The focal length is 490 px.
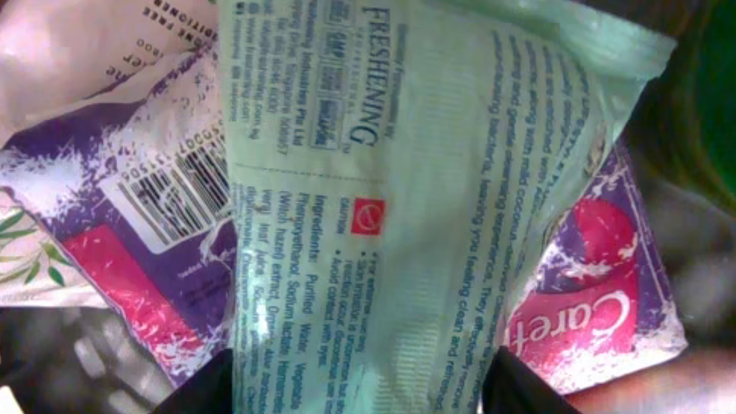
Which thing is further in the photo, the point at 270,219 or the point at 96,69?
the point at 96,69

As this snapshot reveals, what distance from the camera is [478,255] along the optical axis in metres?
0.081

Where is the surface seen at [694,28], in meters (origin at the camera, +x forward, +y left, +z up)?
(0.089, -0.060, 0.033)

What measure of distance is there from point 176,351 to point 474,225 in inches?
2.89

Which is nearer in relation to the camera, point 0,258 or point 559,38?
point 559,38

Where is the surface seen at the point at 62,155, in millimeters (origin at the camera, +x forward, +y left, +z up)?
(98, 61, 10)

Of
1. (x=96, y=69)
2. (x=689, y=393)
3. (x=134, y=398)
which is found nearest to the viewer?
(x=96, y=69)

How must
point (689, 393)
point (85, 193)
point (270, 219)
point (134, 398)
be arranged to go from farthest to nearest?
point (134, 398) > point (689, 393) > point (85, 193) > point (270, 219)

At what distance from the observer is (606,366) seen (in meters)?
0.108

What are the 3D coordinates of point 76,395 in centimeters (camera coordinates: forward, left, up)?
(20.7, 12.3, -7.9)

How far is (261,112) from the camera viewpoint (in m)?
0.073

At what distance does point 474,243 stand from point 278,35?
1.75 inches

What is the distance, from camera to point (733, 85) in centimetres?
7.2

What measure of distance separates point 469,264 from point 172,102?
0.066m

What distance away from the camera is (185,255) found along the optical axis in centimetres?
10.3

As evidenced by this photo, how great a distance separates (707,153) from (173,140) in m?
0.099

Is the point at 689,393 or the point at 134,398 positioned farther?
the point at 134,398

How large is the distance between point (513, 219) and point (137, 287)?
0.258 ft

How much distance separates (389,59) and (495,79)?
0.66 inches

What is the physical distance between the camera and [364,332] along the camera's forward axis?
3.23 inches

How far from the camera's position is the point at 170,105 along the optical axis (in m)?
0.099

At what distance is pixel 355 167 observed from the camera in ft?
0.248

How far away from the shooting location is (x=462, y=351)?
85 millimetres
